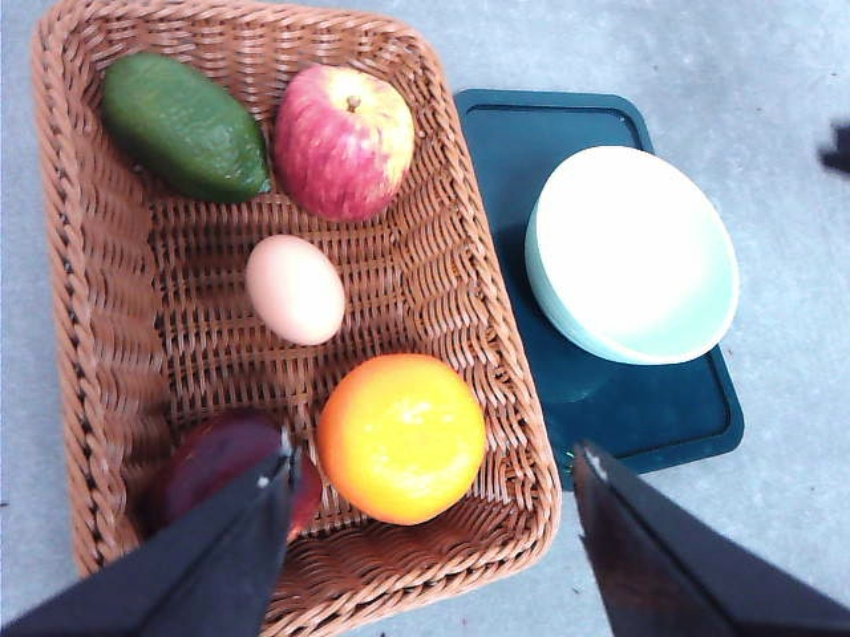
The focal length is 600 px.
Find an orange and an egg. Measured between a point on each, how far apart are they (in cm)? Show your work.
Orange: pixel (403, 438), depth ≈ 26.1 cm
Egg: pixel (296, 292), depth ≈ 28.3 cm
Difference in the image plane ≈ 8.2 cm
Depth difference = 28.3 − 26.1 = 2.2 cm
Straight-line distance = √(difference in the image plane² + depth difference²) = √(8.2² + 2.2²) = 8.5 cm
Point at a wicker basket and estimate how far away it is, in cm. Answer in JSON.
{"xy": [164, 344], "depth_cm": 29.6}
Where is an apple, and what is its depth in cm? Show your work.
Position in the image: (343, 126)
Edge pixels: (318, 214), (365, 73)
Size in pixels = √((365 − 318)² + (214 − 73)²) = 149 px
True size ≈ 7.6 cm
Depth = focal length × true size ÷ size in pixels = 600 × 7.6 ÷ 149 = 30.6 cm
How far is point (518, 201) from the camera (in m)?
0.41
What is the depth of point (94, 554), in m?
0.21
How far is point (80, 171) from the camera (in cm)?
26.0
